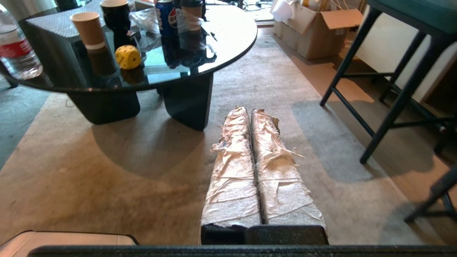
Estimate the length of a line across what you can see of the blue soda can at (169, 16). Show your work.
Physical size ~ 6.1 cm
Endpoints: (157, 18), (176, 16)
Size in pixels = sqrt((176 - 157)**2 + (18 - 16)**2) = 19 px
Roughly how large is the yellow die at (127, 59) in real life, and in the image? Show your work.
Physical size ~ 6.6 cm
Endpoints: (127, 45), (127, 69)
Size in pixels = 69 - 45 = 24 px
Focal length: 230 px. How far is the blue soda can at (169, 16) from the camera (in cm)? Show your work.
Depth = focal length * physical size / size in pixels = 230 * 6.1 / 19 = 73.8 cm
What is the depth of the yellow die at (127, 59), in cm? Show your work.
Depth = focal length * physical size / size in pixels = 230 * 6.6 / 24 = 63.2 cm
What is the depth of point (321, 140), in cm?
107.1
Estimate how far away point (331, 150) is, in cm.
102.9
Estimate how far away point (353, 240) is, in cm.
75.3
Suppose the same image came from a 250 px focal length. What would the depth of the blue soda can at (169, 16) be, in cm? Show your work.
Depth = focal length * physical size / size in pixels = 250 * 6.1 / 19 = 80.3 cm
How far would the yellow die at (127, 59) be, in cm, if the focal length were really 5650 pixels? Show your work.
Depth = focal length * physical size / size in pixels = 5650 * 6.6 / 24 = 1553.8 cm
